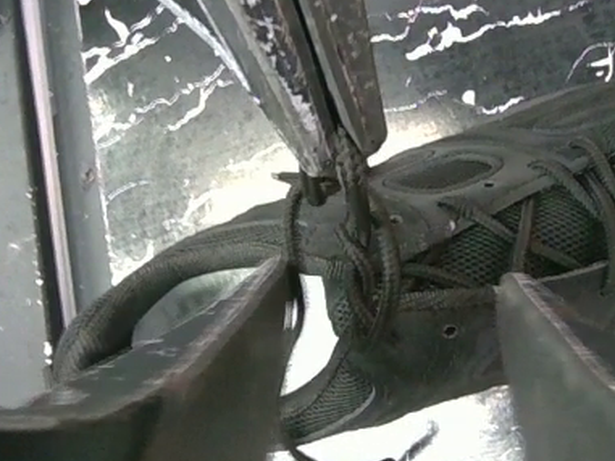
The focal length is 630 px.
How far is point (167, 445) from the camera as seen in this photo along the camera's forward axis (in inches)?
3.12

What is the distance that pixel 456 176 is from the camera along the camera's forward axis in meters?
0.188

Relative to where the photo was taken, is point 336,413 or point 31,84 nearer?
point 336,413

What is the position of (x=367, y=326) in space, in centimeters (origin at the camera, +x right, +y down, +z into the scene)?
(1.5, 2.4, 16.1)

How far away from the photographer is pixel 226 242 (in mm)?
203

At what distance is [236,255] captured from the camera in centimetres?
20.0

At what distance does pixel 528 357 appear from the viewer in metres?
0.112

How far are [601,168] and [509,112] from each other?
9.7cm

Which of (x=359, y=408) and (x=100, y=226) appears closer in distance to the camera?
(x=359, y=408)

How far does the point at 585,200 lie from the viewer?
17.0 centimetres

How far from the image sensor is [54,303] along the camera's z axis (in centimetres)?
35.1

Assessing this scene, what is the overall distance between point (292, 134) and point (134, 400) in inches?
1.82

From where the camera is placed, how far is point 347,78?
0.094m

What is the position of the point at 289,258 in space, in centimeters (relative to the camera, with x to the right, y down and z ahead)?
(-0.5, 0.8, 18.1)

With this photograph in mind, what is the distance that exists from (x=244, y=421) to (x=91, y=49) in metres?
0.301

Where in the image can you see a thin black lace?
(351, 199)

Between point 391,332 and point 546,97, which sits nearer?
point 391,332

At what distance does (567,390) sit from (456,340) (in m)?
0.075
